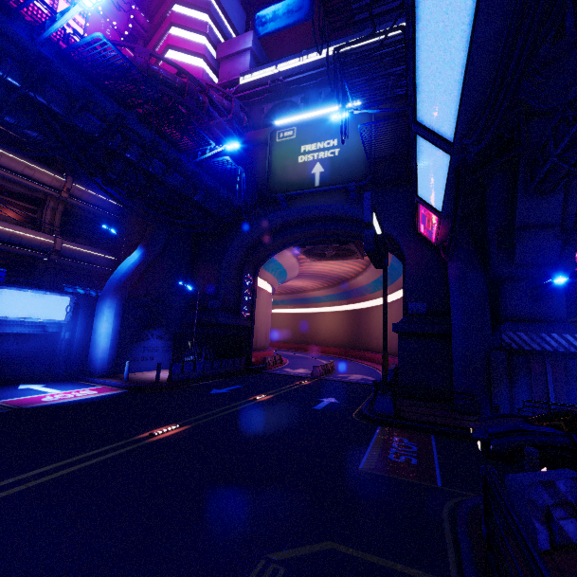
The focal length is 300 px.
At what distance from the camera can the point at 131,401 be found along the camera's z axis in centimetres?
1292

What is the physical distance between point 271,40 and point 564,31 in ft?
122

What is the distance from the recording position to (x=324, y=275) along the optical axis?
147ft

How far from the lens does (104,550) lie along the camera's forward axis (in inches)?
170

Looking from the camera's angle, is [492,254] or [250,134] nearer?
[492,254]

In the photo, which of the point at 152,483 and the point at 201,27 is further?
the point at 201,27

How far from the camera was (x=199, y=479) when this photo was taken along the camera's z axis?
21.4 ft

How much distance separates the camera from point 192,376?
60.2ft

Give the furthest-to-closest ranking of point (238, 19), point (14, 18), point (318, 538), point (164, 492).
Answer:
point (238, 19), point (14, 18), point (164, 492), point (318, 538)

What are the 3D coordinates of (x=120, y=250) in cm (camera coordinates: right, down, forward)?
(-1431, -325, 2579)

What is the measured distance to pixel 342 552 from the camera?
456 cm

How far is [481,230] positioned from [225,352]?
1847cm

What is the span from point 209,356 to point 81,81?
1528 cm

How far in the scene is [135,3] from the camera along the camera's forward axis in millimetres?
27829

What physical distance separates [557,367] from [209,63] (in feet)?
118

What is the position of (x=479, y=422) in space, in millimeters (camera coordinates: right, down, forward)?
(5597, 3903, 8914)

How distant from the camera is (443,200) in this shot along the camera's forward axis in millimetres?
11573

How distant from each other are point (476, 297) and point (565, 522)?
1099 cm

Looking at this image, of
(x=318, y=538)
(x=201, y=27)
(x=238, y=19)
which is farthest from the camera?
(x=238, y=19)

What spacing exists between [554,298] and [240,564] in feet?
52.5

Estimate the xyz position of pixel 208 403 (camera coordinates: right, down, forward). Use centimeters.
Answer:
(-351, 505, 1337)

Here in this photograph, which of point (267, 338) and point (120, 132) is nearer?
point (120, 132)

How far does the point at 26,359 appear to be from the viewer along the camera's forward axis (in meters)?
16.2
